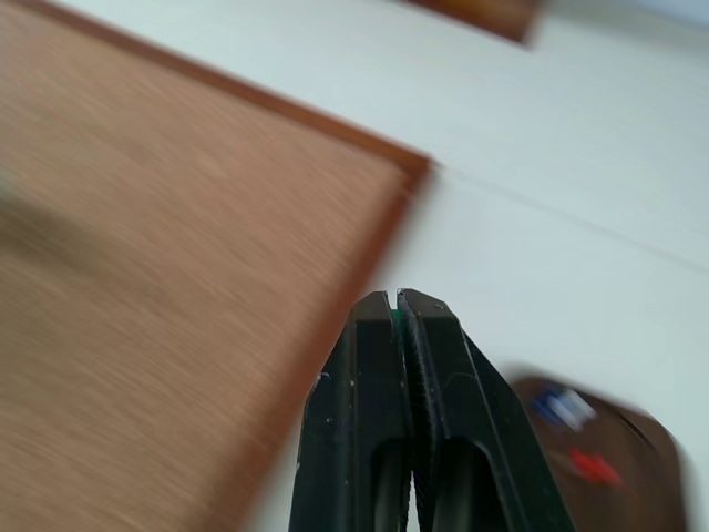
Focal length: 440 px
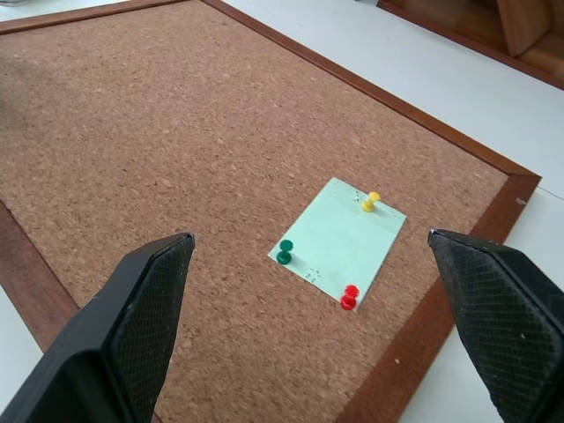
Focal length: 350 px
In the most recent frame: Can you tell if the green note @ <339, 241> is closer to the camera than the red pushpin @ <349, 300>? nope
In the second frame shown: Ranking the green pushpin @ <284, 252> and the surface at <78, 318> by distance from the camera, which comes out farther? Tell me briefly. Farther: the green pushpin @ <284, 252>
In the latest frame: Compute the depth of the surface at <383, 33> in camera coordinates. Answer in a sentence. Its depth is about 41.4 centimeters.
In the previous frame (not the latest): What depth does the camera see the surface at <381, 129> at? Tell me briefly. Roughly 30.2 centimeters.
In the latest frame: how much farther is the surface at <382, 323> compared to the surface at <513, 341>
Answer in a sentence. The gap is 9.2 centimeters.
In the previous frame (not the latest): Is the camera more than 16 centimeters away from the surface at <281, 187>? yep
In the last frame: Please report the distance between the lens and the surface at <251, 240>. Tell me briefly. 17.9 centimeters.
